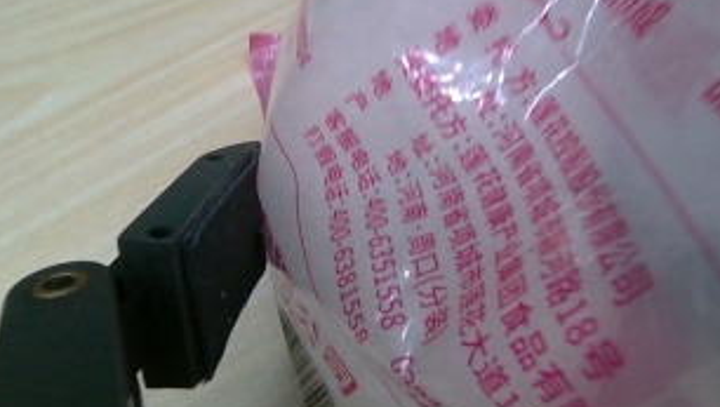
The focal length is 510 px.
How much distance separates the camera from point (x=158, y=163)?

15.4 cm

How far does point (x=118, y=8) sit from point (x=271, y=339)?

14.0 cm

Work out how far point (x=45, y=52) is from the camera's viewpoint.

17.9 cm

What depth does the camera see point (x=205, y=396) at?

12.1 cm

ok so point (x=111, y=139) and point (x=161, y=252), which one is further away from the camera in this shot

Point (x=111, y=139)

